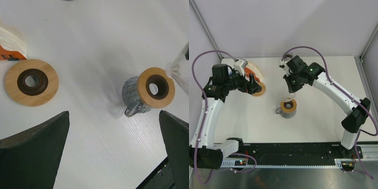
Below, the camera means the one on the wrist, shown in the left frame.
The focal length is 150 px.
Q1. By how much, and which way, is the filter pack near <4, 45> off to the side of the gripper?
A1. 23.3 cm to the left.

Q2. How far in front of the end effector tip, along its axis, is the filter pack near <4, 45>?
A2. 20.7 cm.

